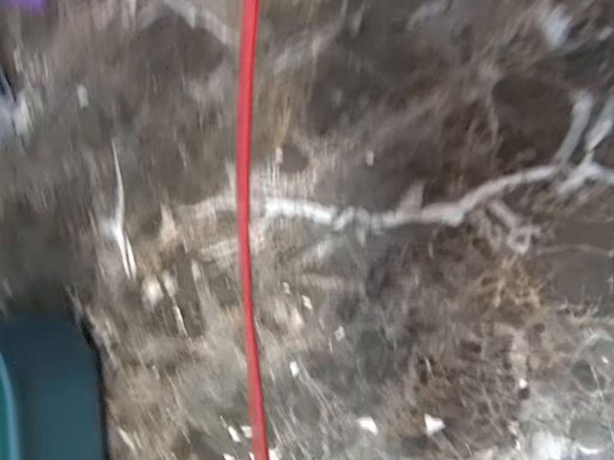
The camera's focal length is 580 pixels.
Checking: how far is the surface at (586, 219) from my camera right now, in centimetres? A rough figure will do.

Somewhere near 21 centimetres.

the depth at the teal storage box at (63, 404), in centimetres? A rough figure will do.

Looks like 31 centimetres.

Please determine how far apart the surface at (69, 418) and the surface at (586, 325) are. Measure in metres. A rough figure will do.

0.25 metres

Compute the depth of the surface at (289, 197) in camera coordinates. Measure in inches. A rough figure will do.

The surface at (289, 197) sits about 11 inches away.

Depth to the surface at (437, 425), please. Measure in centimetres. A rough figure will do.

Approximately 23 centimetres.

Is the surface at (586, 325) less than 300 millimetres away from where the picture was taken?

yes

